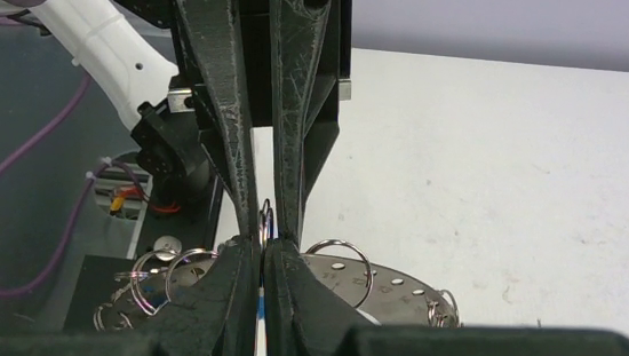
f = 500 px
1. At what distance from the camera does the surface at (x=21, y=197) appear? [cm] Digits only.
54.5
2. Compared with the surface at (x=468, y=283), is the surface at (x=539, y=65) farther from the camera?
yes
3. Tell me if the surface at (x=434, y=12) is farther away than the surface at (x=369, y=198).
yes
4. For this image, determine the depth of the surface at (x=496, y=140). [cm] Digits only.
66.2
5. What's the depth of the surface at (x=450, y=53) in this frame? [cm] Digits only.
76.4
6. For the log: distance between the surface at (x=468, y=283) and the surface at (x=369, y=198)? [cm] Digits only.
14.2
